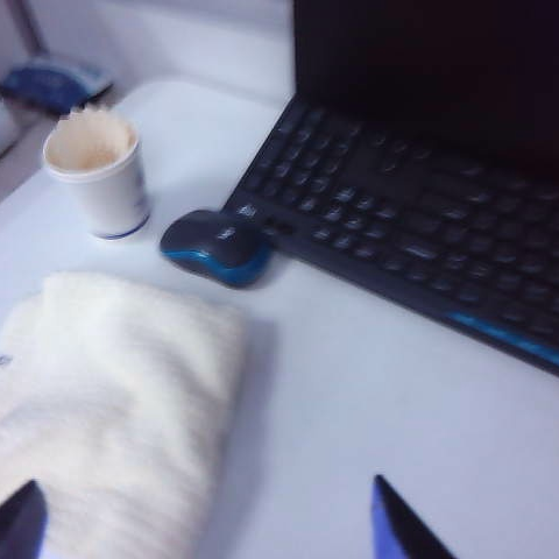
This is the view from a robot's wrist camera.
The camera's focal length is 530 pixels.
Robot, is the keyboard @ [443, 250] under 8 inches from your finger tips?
No.
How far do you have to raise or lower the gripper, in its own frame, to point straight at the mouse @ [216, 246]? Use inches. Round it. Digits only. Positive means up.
-4
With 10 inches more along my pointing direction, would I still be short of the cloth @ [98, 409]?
No.
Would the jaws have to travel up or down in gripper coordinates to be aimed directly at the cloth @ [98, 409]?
down
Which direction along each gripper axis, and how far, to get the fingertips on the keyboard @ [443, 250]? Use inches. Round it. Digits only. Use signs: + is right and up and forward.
[5, -4, 11]
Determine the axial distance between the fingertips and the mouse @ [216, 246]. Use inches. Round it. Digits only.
12
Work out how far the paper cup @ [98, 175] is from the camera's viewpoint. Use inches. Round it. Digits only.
15
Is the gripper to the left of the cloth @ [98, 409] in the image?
No.
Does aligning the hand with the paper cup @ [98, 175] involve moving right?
No.
